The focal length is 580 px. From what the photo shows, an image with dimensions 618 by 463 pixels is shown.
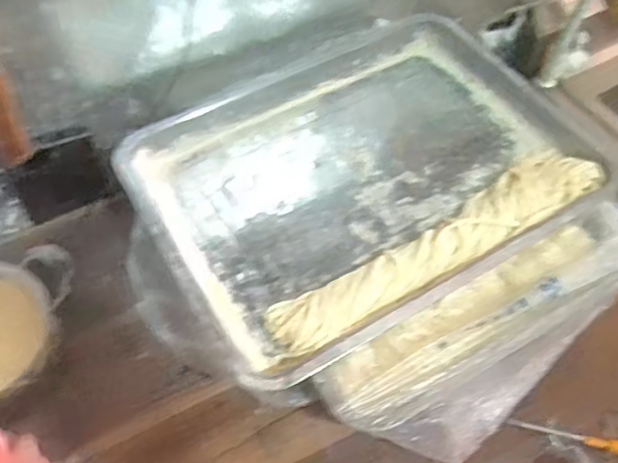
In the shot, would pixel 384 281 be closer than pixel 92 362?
Yes

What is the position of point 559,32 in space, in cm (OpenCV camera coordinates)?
(39.3, -31.3, 89.3)

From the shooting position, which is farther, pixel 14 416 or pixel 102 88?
pixel 102 88

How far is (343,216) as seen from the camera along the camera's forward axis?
1.944 ft

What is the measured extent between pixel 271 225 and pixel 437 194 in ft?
0.58

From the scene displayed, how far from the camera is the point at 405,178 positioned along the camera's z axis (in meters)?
0.61

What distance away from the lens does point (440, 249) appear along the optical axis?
532 millimetres

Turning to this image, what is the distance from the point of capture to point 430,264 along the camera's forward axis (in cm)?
52.6

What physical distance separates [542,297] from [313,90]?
1.207ft

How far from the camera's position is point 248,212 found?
2.026 feet

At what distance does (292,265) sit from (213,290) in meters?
0.08

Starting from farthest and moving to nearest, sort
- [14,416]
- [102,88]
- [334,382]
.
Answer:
[102,88] > [14,416] > [334,382]

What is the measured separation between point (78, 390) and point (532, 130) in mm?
562

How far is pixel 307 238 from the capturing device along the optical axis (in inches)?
22.77

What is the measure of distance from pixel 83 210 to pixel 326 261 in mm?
331

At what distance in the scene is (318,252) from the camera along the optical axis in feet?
1.86

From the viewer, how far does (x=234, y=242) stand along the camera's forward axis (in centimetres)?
58.8

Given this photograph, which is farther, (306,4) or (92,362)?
(306,4)

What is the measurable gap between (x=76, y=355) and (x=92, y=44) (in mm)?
316

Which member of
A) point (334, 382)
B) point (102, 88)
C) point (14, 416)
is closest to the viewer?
point (334, 382)

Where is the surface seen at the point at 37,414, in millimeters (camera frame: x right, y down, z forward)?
(-260, 176, 564)

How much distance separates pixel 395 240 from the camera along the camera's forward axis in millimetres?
568

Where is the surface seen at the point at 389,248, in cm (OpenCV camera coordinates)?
(7.9, 1.6, 56.2)
